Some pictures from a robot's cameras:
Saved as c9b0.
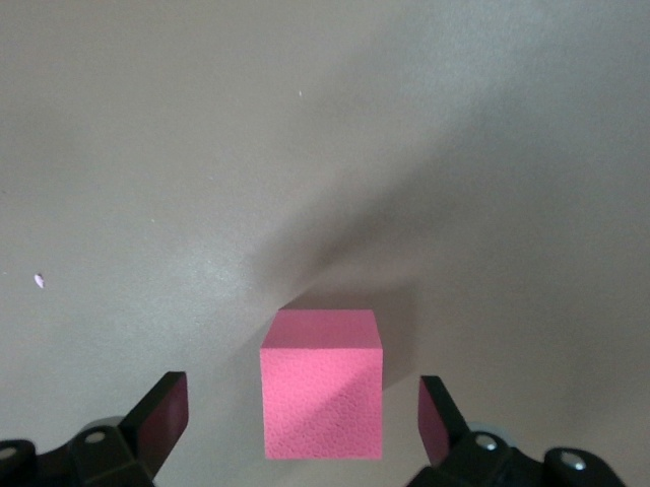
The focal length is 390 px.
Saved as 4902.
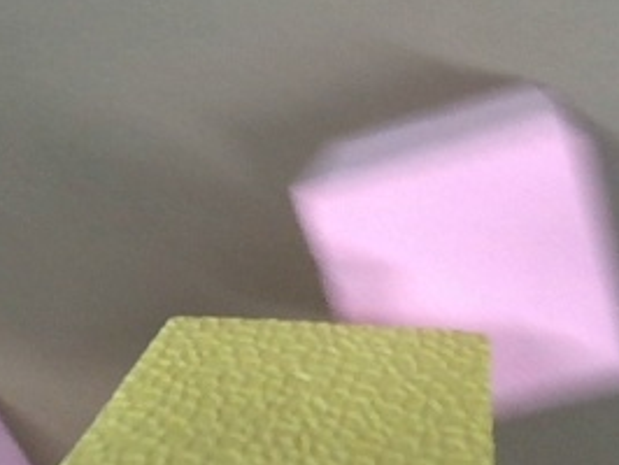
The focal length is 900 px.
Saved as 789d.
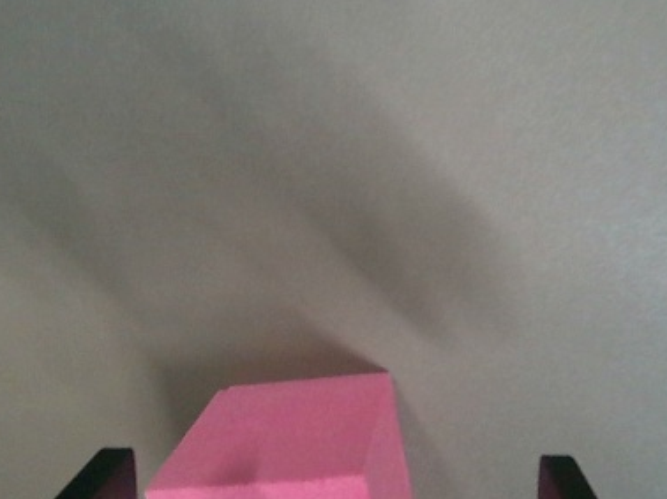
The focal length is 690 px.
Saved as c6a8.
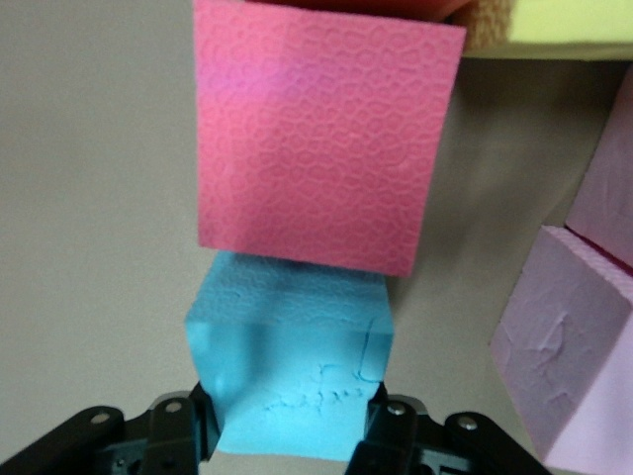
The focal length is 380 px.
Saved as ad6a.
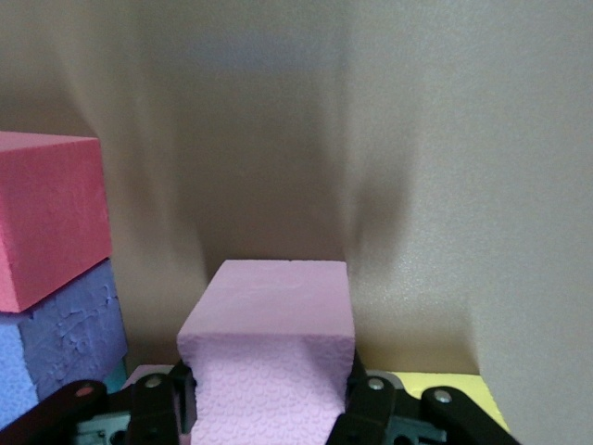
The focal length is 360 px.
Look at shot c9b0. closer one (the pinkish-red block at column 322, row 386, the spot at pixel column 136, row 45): The pinkish-red block at column 322, row 386.
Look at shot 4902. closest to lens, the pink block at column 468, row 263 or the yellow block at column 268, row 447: The yellow block.
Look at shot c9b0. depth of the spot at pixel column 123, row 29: 0.225 m.
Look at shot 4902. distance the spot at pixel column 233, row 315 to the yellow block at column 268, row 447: 0.148 m.
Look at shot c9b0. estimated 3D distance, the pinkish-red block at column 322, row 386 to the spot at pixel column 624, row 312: 0.201 m.
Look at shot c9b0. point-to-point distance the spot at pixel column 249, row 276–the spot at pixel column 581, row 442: 0.247 m.
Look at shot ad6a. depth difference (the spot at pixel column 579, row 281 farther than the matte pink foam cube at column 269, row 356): 0.041 m.
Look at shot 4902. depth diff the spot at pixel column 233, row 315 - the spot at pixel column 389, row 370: 0.126 m.
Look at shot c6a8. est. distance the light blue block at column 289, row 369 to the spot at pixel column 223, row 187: 0.058 m.
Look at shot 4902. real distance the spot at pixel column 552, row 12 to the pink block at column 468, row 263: 0.085 m.
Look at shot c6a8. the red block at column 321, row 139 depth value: 0.089 m.
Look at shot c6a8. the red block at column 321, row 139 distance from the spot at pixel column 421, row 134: 0.023 m.
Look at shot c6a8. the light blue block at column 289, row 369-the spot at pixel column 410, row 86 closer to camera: The spot at pixel column 410, row 86.
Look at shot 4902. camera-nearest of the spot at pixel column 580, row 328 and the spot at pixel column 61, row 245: The spot at pixel column 580, row 328.
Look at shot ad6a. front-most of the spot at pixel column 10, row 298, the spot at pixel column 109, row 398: The spot at pixel column 109, row 398.
